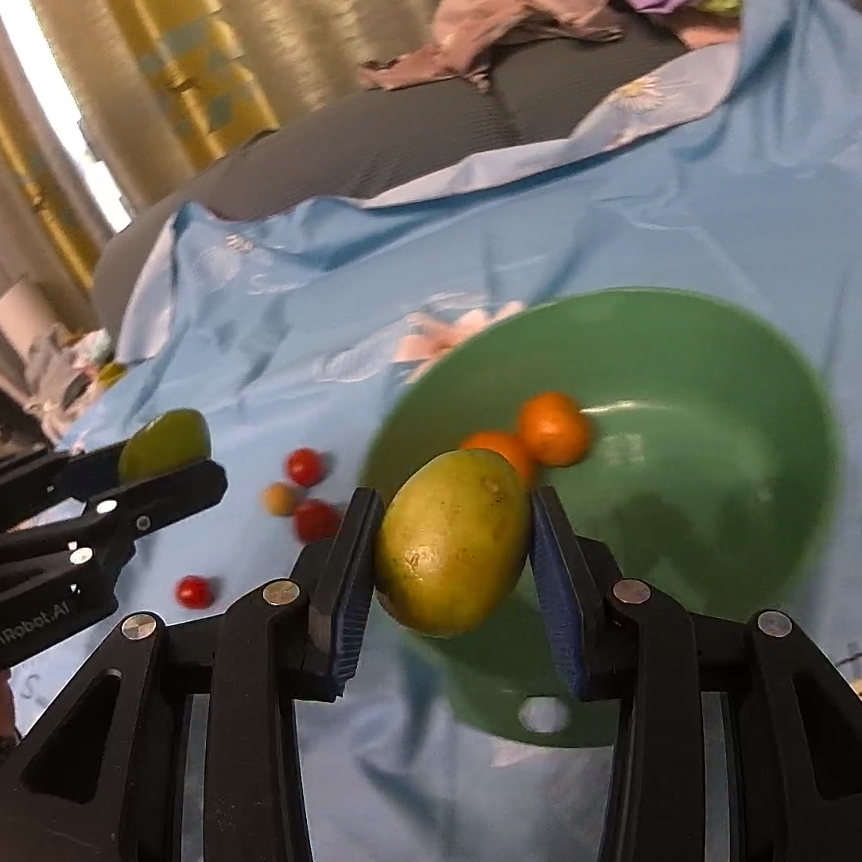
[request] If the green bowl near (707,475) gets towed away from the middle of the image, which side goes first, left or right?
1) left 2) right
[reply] 2
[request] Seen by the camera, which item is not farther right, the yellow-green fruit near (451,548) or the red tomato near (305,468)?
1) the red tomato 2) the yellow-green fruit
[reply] 1
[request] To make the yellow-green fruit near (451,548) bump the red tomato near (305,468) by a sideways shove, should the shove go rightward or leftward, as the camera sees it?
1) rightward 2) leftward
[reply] 2
